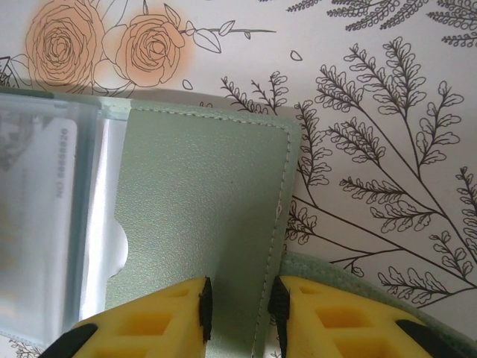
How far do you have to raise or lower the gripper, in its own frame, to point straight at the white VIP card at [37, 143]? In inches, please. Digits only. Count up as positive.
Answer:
1.5
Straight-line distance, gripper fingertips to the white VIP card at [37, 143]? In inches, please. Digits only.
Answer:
3.7
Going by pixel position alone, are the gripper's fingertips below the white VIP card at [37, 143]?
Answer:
yes
